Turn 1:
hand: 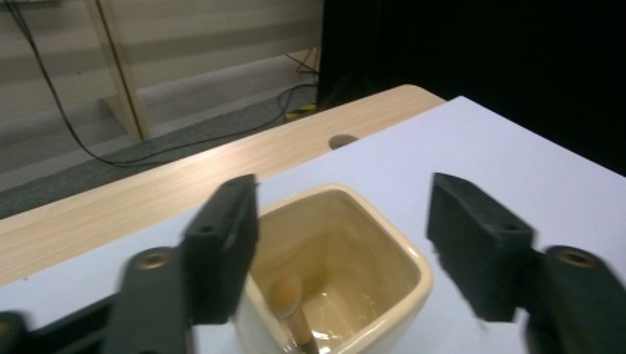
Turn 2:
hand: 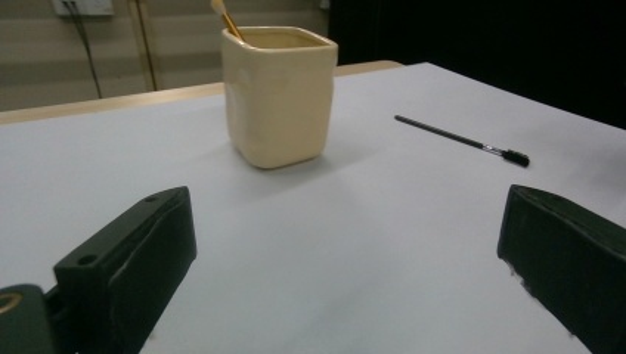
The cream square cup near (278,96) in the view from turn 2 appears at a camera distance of 25.4 centimeters.
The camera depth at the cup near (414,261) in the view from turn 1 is 15.5 centimeters.
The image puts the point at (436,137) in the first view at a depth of 44.2 centimeters.
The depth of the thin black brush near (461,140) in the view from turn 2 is 38.4 centimeters.
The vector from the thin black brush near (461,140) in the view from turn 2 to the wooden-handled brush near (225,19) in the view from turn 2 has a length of 29.1 centimeters.
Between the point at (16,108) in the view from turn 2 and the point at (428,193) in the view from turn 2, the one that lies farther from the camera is the point at (16,108) in the view from turn 2.
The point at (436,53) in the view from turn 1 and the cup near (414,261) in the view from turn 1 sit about 117.0 centimeters from each other.
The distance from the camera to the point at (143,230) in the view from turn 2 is 6.6 centimeters.
